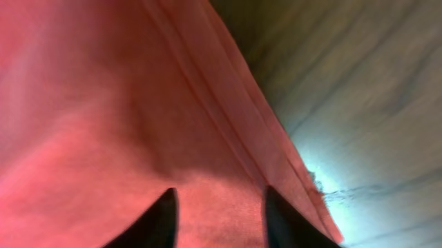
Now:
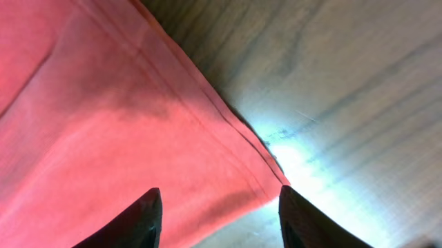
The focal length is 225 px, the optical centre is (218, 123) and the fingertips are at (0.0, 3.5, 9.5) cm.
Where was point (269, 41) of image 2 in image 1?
[377, 68]
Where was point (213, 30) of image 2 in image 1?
[301, 48]
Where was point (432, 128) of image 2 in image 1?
out of view
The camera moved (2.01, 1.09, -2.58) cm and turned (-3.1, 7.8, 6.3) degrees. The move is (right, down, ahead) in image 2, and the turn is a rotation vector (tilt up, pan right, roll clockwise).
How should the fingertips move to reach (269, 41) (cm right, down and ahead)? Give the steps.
Match in image 1: (377, 68)
Lens distortion: small
Corrected for the turn = (377, 68) rotated by (3.1, -7.8, -6.3) degrees = (330, 45)
Disparity in x = 330 - 269 = 61 px
Pixels from centre = 330 - 218 = 112 px
Depth = (focal length * move right - pixels from centre * move ahead) / disparity = (225 * 2.01 - 112 * (-2.58)) / 61 = (452.25 - (-288.96)) / 61 = 741.21 / 61 = 12.2 cm
Right of the camera = (x - centre x) * depth / focal length = (269 - 218) * 12.2 / 225 = 2.8 cm
Down from the camera = (y - centre y) * depth / focal length = (41 - 123) * 12.2 / 225 = -4.4 cm
From the fingertips = (right, down, depth) - fingertips = (2.8, -4.4, 12.2) - (0.0, 3.5, 9.5) = (2.8, -7.9, 2.7) cm
Between the fingers? no
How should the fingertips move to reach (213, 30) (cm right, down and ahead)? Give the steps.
Match in image 1: (301, 48)
Lens distortion: small
Corrected for the turn = (301, 48) rotated by (3.1, -7.8, -6.3) degrees = (260, 30)
Disparity in x = 260 - 213 = 47 px
Pixels from centre = 260 - 218 = 42 px
Depth = (focal length * move right - pixels from centre * move ahead) / disparity = (225 * 2.01 - 42 * (-2.58)) / 47 = (452.25 - (-108.36)) / 47 = 560.61 / 47 = 11.9 cm
Right of the camera = (x - centre x) * depth / focal length = (213 - 218) * 11.9 / 225 = -0.3 cm
Down from the camera = (y - centre y) * depth / focal length = (30 - 123) * 11.9 / 225 = -4.9 cm
From the fingertips = (right, down, depth) - fingertips = (-0.3, -4.9, 11.9) - (0.0, 3.5, 9.5) = (-0.3, -8.4, 2.4) cm
Between the fingers? no
